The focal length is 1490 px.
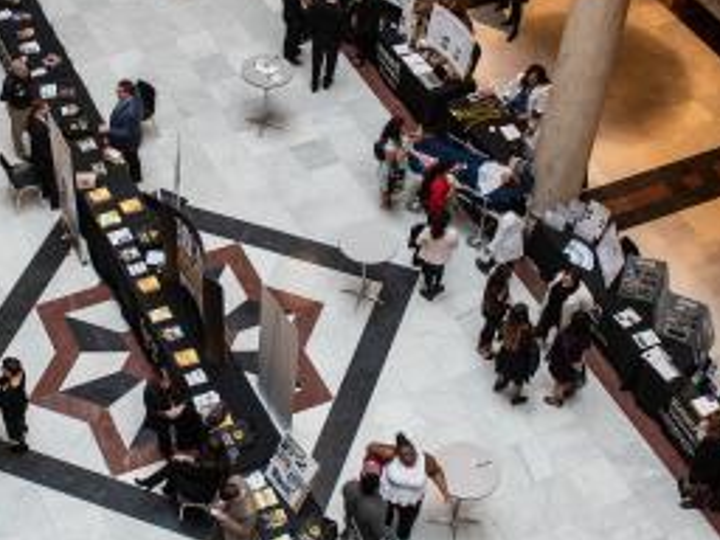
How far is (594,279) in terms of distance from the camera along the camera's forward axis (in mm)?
12904

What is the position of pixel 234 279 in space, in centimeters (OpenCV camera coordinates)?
(-112, 9, 1327)

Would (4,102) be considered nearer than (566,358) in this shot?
No

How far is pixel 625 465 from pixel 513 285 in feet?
7.06

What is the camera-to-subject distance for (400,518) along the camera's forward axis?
11074 mm

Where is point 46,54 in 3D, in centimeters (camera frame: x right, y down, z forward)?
(-313, -215, 1471)

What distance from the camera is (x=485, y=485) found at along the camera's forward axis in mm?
11136

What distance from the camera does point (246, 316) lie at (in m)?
13.0

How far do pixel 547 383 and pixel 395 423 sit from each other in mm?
1346

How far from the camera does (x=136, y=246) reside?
12.5 metres

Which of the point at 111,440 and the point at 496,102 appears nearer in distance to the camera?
the point at 111,440

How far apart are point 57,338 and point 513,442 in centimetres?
393

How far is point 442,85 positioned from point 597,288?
111 inches

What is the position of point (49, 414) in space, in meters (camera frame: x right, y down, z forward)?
(-2.54, 1.18, 11.99)

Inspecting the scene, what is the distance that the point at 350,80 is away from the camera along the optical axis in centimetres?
1544

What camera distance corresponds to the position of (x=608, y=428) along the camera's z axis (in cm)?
1225

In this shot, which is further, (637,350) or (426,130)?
(426,130)

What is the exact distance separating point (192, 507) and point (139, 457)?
83 cm

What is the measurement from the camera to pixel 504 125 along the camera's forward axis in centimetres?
1431

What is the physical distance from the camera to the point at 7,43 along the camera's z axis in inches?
585

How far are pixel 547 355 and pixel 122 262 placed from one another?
3604 mm
